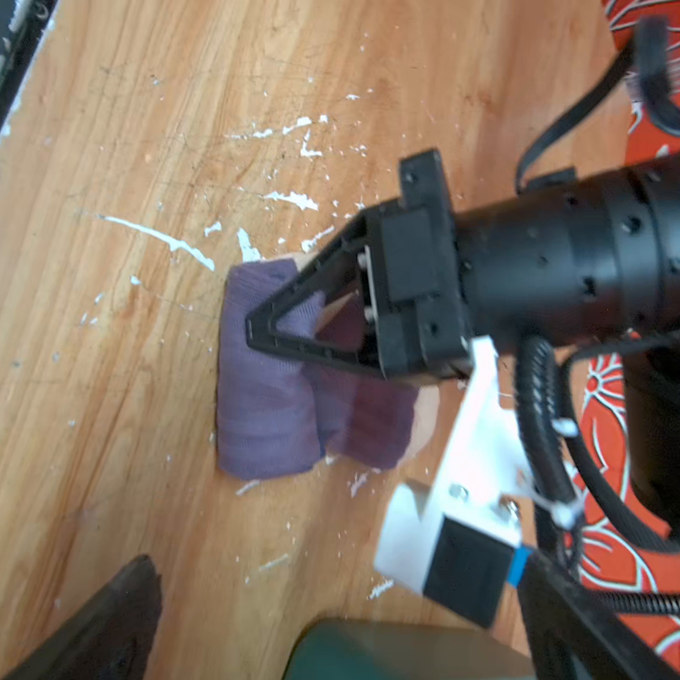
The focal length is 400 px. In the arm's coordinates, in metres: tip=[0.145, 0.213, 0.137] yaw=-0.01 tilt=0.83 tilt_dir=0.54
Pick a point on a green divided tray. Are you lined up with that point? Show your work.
Green divided tray: pixel (364, 667)
Going straight down, the gripper lands at: (150, 446)
Offset right in the picture ≈ 0.091 m
Offset up in the picture ≈ -0.124 m
Picture right, in the arm's axes = (cos(yaw), sin(yaw)) = (cos(-0.01), sin(-0.01)) = (1.000, -0.010)
Picture up, in the arm's axes = (-sin(yaw), cos(yaw)) = (0.010, 1.000)
Move = offset right * picture right + offset up * picture up = 0.091 * (1.000, -0.010) + (-0.124) * (0.010, 1.000) = (0.090, -0.125) m
Target = tip + move = (0.145, 0.213) + (0.090, -0.125) = (0.235, 0.088) m
Distance to move = sqrt(0.090^2 + (-0.125)^2) = 0.154 m
Lined up (within 0.02 m)? 0.154 >= 0.02, so no
